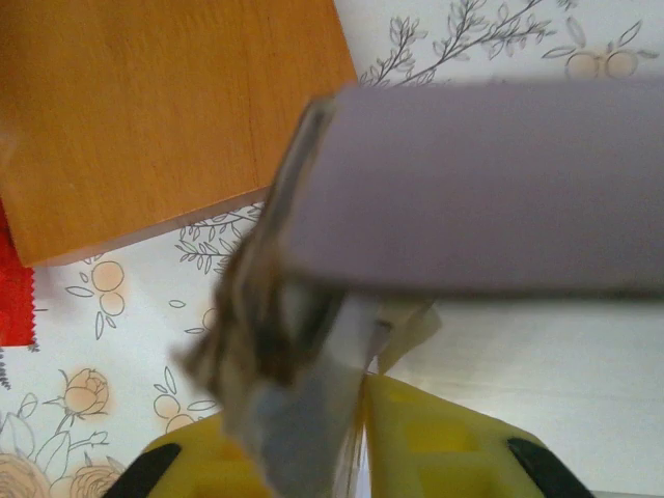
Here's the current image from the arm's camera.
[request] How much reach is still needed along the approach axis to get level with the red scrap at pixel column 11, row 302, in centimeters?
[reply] About 3.8cm along the axis.
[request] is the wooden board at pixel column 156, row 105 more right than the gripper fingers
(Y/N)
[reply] N
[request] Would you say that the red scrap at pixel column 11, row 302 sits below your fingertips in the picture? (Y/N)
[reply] N.
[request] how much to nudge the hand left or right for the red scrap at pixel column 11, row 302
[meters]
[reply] It comes to 0.106m left.
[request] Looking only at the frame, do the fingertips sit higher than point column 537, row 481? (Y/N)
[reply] Y.
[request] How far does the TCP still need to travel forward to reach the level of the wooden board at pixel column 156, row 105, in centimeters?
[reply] Looks like 5.8cm.
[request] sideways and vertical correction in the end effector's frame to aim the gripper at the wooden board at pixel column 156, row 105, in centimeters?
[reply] It's 5.6cm left and 5.8cm up in the gripper's frame.
